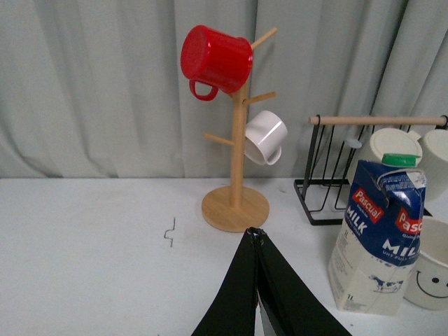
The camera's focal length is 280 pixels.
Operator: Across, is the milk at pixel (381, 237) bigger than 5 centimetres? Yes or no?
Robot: Yes
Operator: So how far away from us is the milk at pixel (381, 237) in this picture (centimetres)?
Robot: 28.5 centimetres
